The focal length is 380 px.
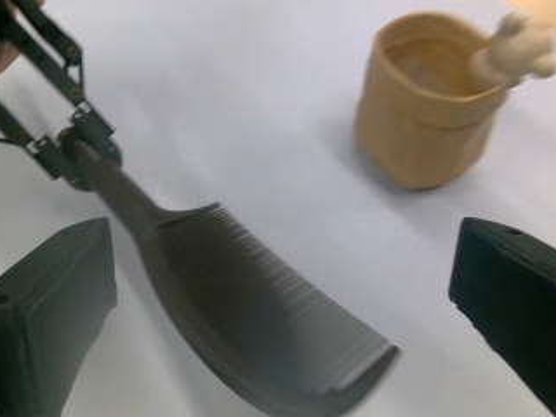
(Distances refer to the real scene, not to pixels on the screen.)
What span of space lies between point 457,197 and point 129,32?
318 millimetres

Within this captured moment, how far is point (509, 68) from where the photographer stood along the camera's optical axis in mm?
192

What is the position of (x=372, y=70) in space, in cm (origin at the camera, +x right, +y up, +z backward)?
(5.4, 7.9, -22.1)

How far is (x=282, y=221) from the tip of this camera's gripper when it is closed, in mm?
135

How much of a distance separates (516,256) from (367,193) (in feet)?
0.595

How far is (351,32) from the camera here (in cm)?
34.0

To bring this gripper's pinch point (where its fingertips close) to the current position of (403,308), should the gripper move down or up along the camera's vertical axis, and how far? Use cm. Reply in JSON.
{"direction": "down", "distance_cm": 4.8}

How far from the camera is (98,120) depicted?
211 mm

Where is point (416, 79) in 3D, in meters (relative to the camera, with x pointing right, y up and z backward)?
(0.088, 0.083, -0.248)

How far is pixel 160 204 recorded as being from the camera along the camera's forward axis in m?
0.254

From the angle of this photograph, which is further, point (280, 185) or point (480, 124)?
point (280, 185)

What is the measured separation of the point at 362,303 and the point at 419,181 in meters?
0.084

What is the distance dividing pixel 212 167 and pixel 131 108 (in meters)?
0.094

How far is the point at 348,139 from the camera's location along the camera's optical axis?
0.918 ft

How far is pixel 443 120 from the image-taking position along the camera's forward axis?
0.204m

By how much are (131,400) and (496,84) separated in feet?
0.824

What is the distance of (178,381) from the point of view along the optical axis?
7.89 inches

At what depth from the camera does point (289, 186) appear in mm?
260

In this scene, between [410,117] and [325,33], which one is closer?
[410,117]

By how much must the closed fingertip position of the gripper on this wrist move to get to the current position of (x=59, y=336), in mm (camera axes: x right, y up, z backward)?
(-39, -15, 48)

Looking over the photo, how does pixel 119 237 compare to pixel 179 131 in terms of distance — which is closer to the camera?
pixel 119 237

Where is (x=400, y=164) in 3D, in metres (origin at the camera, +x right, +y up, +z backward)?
(0.075, 0.027, -0.238)

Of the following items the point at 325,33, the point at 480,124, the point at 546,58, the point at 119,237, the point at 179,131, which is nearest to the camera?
the point at 546,58

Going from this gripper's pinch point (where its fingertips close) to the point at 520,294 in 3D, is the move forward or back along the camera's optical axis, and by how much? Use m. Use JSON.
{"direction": "back", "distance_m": 0.037}

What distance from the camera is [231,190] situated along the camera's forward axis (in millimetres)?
259

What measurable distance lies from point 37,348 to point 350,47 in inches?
13.05

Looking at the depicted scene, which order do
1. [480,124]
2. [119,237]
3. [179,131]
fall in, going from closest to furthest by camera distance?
1. [480,124]
2. [119,237]
3. [179,131]
